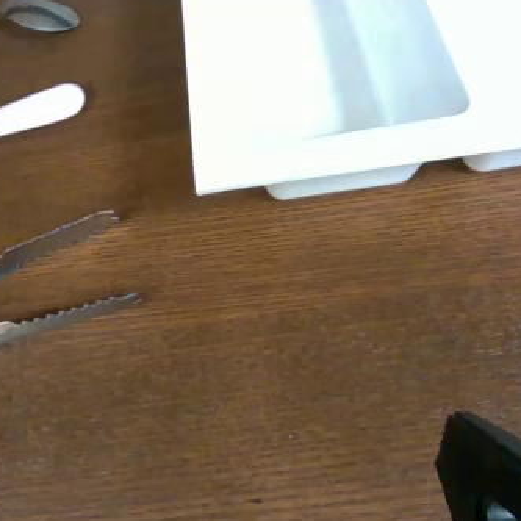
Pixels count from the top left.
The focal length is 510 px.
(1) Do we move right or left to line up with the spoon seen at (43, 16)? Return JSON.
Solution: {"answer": "left"}
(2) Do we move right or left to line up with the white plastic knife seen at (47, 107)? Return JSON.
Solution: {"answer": "left"}
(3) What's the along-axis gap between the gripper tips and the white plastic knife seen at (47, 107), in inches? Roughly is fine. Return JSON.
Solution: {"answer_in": 8}
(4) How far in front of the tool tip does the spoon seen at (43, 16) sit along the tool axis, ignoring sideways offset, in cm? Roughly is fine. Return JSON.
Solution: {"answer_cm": 25}
